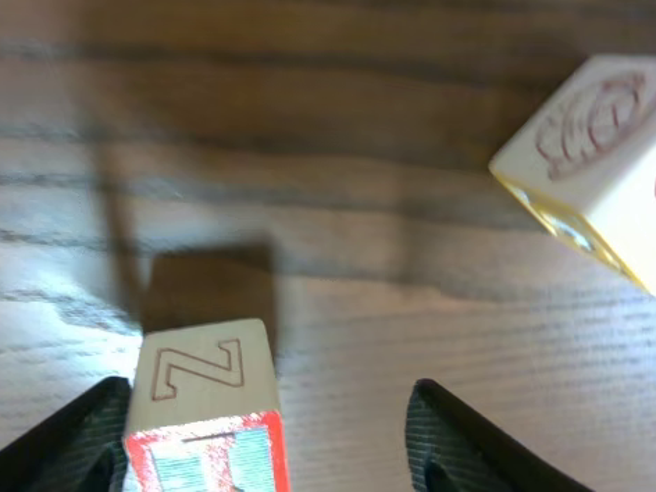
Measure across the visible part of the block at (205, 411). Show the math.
Real size ≈ 2.9 cm
Endpoints: (128, 419), (279, 404)
Size in pixels = √((279 - 128)² + (419 - 404)²) = 152 px
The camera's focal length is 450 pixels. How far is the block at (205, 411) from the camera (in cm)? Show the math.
Depth = focal length × real size / size in pixels = 450 × 2.9 / 152 = 8.6 cm
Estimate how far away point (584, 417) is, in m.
0.144
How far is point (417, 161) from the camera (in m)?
0.099
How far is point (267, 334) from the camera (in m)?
0.113
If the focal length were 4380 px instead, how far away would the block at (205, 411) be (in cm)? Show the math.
Depth = focal length × real size / size in pixels = 4380 × 2.9 / 152 = 83.6 cm
